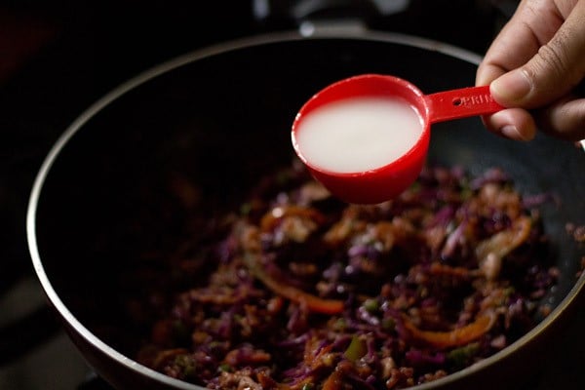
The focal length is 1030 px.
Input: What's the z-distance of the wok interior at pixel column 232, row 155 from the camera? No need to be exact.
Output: approx. 49 centimeters
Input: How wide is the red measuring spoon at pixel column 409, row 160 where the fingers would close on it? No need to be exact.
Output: approx. 4 centimeters
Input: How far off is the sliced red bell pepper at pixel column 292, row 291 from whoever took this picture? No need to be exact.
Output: approx. 42 centimeters
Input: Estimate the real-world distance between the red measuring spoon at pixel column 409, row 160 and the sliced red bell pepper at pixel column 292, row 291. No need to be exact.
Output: approx. 9 centimeters
